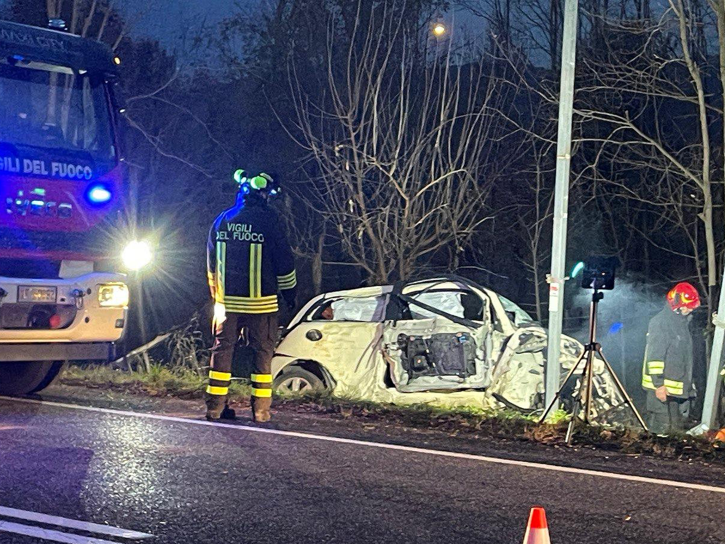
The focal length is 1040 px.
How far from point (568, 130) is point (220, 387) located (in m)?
4.40

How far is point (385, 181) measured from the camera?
58.4 feet

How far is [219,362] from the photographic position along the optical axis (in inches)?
325

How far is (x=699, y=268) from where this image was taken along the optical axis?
21.3 meters

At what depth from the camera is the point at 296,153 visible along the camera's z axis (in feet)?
77.4

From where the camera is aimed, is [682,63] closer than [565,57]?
No

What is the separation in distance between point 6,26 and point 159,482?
446cm

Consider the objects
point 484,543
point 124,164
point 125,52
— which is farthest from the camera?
point 125,52

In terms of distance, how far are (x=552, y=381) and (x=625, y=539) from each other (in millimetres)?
4987

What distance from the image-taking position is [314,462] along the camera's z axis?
6.54m

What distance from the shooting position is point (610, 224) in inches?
966

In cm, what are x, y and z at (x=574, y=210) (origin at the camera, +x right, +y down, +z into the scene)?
(481, -139, 2378)

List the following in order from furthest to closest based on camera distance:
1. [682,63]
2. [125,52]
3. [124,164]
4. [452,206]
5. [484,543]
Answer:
[125,52], [452,206], [682,63], [124,164], [484,543]

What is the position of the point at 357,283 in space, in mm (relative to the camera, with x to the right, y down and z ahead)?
(-123, 274, 23889)

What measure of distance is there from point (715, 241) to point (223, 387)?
15.6m

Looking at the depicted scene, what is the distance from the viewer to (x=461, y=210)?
18113 millimetres

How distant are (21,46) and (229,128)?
17.1 m

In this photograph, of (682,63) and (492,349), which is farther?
(682,63)

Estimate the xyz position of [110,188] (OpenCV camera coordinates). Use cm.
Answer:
(-215, -71, 889)

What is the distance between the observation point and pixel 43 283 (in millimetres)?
8302

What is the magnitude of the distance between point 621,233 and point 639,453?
18.3m

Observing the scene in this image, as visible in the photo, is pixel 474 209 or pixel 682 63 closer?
pixel 682 63

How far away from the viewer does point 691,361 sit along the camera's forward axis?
440 inches
